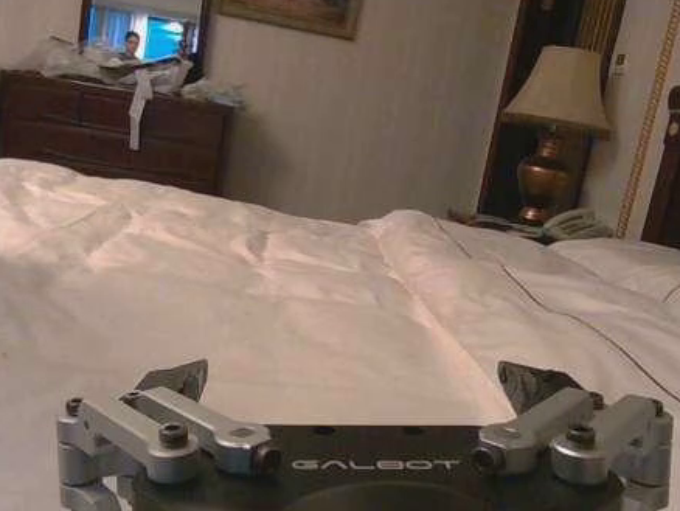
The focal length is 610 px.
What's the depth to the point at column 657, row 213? ~2.1 metres
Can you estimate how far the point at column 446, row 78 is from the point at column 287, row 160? ~1.1 metres
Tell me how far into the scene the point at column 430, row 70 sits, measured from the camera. ~3.7 metres
